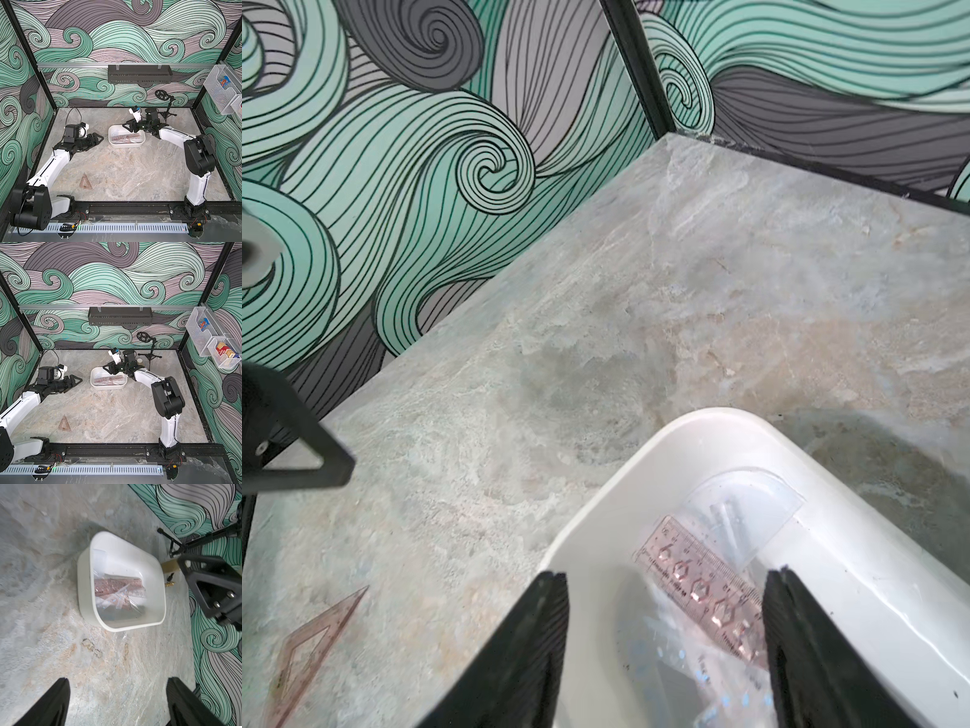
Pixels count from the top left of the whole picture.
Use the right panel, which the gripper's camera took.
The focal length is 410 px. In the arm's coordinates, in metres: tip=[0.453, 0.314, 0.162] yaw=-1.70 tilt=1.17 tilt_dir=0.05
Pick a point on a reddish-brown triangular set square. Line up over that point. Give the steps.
Reddish-brown triangular set square: pixel (317, 648)
Spot straight below the gripper: (781, 655)
Offset right in the image ≈ -0.389 m
Offset up in the image ≈ 0.015 m
Image right, in the arm's axes = (cos(yaw), sin(yaw)) = (cos(-1.70), sin(-1.70)) = (-0.129, -0.992)
Image up, in the arm's axes = (-sin(yaw), cos(yaw)) = (0.992, -0.129)
Move = offset right · image right + offset up · image up = -0.389 · (-0.129, -0.992) + 0.015 · (0.992, -0.129) = (0.065, 0.384) m
Goal = tip + move = (0.453, 0.314) + (0.065, 0.384) = (0.518, 0.698) m
Length of the move = √(0.065² + 0.384²) = 0.389 m
Lined up before the move (within 0.02 m)? 0.389 ≥ 0.02, so no
